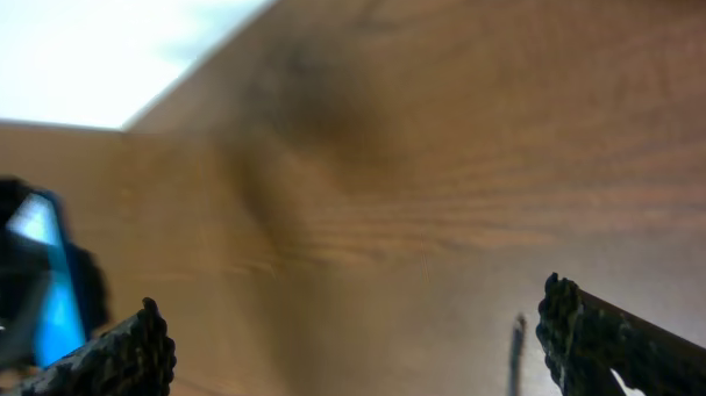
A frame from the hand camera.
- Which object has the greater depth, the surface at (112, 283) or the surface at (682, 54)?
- The surface at (112, 283), I'd say.
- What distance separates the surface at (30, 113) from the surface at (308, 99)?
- Estimated: 589mm.
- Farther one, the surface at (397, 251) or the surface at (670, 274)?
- The surface at (397, 251) is further.
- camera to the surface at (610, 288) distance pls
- About 268mm from the camera.
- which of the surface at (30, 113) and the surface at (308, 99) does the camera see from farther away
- It would be the surface at (30, 113).
